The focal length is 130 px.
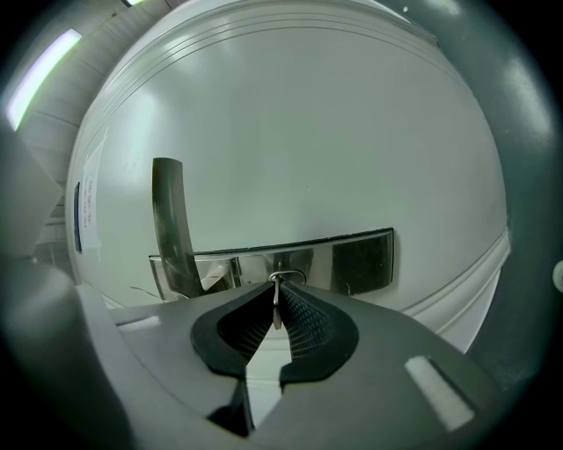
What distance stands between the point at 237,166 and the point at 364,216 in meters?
0.145

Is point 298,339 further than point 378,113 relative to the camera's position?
No

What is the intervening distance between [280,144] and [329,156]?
52 mm

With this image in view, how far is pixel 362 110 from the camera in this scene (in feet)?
0.373

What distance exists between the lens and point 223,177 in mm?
131

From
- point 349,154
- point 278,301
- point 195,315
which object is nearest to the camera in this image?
point 195,315

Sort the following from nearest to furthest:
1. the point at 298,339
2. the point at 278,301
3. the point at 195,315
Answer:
the point at 195,315 → the point at 298,339 → the point at 278,301

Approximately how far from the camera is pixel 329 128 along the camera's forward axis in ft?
0.394

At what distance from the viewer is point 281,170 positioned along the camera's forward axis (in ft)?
0.420

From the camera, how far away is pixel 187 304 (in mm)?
60

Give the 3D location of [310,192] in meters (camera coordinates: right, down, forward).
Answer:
(0.028, -0.030, 0.129)

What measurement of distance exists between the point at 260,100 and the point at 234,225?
5.64 inches

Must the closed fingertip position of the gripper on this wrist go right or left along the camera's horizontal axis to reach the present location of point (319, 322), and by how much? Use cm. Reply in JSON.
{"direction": "right", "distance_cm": 2.9}

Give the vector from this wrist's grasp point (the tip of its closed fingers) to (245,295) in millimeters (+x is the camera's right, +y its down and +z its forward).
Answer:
(-17, -3, -25)

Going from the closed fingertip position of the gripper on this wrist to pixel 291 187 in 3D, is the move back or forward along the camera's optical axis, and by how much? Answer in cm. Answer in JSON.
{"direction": "forward", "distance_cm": 2.3}

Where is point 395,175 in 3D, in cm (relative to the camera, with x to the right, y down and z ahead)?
(13.2, -5.5, 12.3)

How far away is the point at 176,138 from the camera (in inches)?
5.00

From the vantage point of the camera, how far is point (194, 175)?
132mm

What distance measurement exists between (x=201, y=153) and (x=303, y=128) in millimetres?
117

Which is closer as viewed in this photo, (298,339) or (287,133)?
(298,339)

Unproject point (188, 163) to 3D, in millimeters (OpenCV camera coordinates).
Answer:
(-110, -69, 131)

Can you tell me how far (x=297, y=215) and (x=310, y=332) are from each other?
9.9 centimetres

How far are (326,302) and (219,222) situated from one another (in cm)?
12.5

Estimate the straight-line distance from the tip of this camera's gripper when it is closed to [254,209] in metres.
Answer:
0.074

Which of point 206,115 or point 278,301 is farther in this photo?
point 206,115

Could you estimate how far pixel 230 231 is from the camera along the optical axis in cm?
13.7

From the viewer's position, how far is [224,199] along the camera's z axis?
134mm
